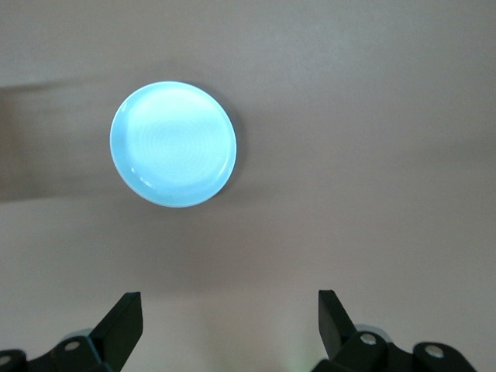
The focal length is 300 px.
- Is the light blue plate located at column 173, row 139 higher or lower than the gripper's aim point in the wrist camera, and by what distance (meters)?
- About 0.098 m up.
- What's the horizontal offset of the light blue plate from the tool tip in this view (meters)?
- 0.102 m to the left, approximately.
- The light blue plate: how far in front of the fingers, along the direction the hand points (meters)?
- 0.302 m or so.
